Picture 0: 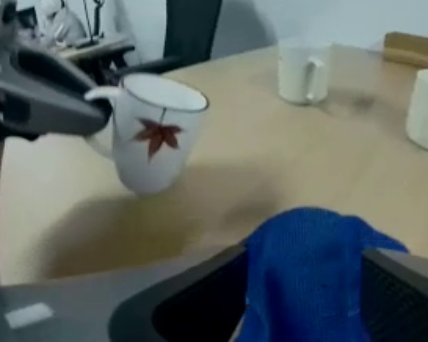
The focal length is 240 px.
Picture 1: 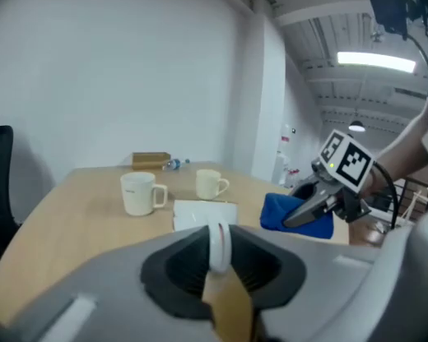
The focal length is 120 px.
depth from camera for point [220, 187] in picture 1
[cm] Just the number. 55.3
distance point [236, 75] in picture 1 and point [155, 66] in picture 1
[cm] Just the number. 77.5
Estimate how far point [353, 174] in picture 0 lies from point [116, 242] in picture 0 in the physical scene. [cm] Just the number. 22.7
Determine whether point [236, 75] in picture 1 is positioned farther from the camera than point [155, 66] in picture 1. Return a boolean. true
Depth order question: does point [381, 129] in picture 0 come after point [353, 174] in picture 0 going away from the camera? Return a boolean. true
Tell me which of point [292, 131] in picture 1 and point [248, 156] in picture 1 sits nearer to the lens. point [248, 156] in picture 1
